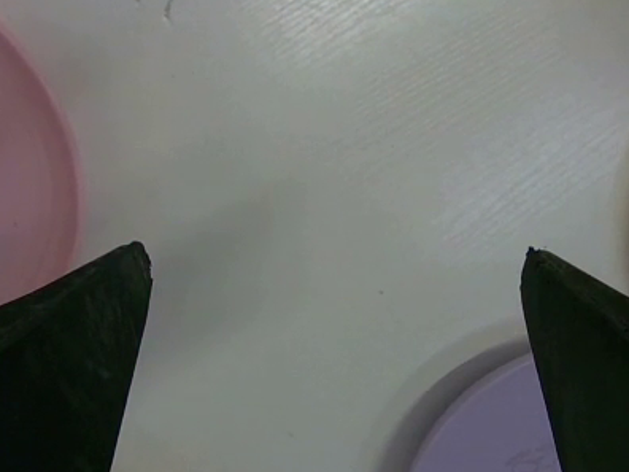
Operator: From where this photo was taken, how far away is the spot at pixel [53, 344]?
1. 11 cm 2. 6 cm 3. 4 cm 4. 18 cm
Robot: 1
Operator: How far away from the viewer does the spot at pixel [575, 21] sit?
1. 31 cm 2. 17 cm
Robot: 1
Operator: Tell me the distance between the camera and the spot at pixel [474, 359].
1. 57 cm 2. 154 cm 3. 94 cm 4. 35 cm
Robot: 4
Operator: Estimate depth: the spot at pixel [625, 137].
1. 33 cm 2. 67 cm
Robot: 1
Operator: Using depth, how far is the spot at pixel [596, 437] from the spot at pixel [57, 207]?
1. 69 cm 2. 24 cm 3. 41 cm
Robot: 2
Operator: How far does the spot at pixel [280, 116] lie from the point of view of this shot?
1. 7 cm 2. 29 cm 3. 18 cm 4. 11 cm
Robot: 2
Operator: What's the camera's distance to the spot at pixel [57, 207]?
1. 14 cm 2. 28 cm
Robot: 2
